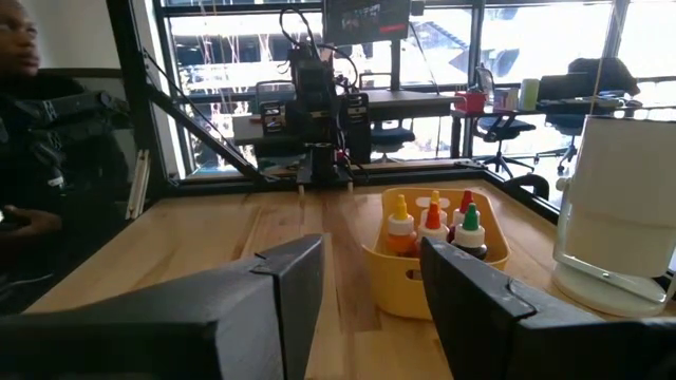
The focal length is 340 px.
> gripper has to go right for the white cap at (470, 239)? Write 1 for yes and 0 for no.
1
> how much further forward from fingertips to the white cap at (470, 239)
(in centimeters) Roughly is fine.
19 centimeters
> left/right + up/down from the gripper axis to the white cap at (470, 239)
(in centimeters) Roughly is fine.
11 centimeters to the right and 10 centimeters down
